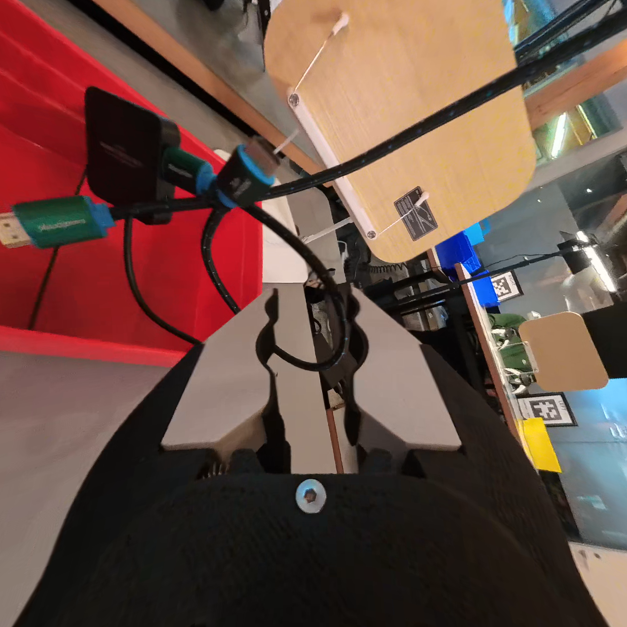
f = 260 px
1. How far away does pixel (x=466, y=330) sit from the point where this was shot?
1471 mm
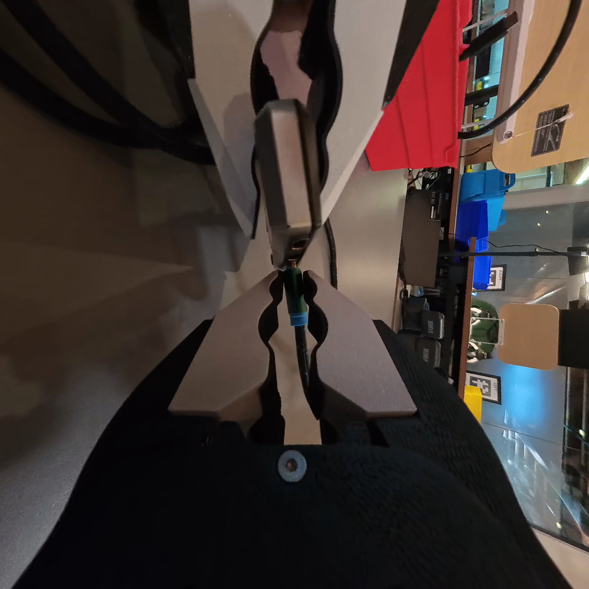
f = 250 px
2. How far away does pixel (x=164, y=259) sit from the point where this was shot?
120 mm
